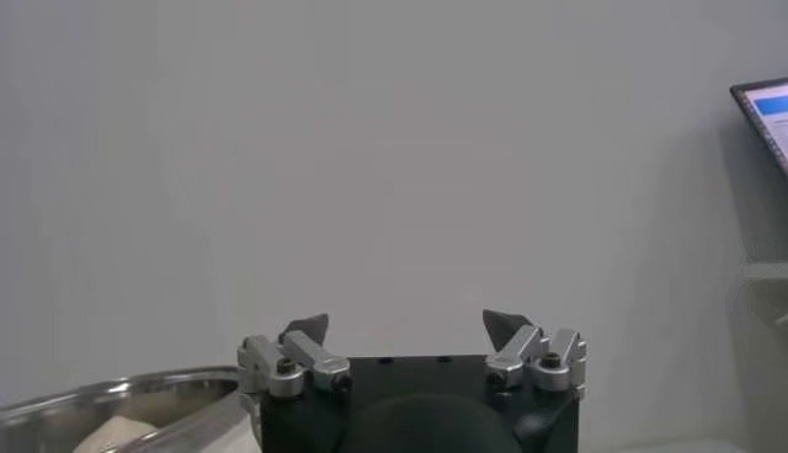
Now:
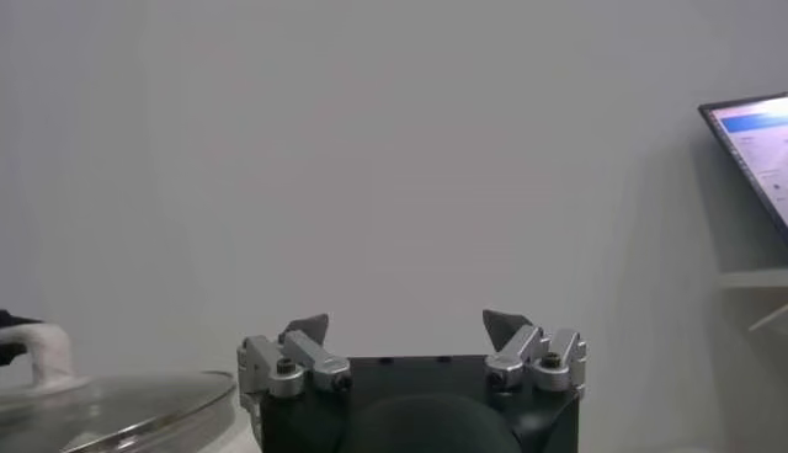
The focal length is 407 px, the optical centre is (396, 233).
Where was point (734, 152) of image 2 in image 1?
[767, 136]
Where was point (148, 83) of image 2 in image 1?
[163, 72]
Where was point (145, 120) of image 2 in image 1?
[162, 110]
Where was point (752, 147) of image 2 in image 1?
[786, 130]
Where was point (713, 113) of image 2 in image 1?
[746, 95]
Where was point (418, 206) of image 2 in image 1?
[430, 194]
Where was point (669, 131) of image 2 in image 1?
[696, 115]
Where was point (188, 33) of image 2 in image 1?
[201, 22]
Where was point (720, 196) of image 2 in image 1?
[750, 183]
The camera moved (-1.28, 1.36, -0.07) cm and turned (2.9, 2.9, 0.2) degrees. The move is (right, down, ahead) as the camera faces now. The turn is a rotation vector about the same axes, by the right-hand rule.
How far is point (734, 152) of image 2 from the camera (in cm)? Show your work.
Match in image 1: (767, 136)
Lens distortion: small
Corrected for the turn = (767, 136) rotated by (-2.9, -2.9, -0.2) degrees = (727, 160)
Shift in y = 160 − 152 = 8 px, too small to triangulate
Depth by eye ≈ 58.8 cm
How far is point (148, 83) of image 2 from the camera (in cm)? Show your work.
Match in image 1: (163, 72)
Lens distortion: small
Corrected for the turn = (163, 72) rotated by (-2.9, -2.9, -0.2) degrees = (139, 92)
Shift in x = 139 − 148 = -9 px, too small to triangulate
Depth by eye ≈ 59.5 cm
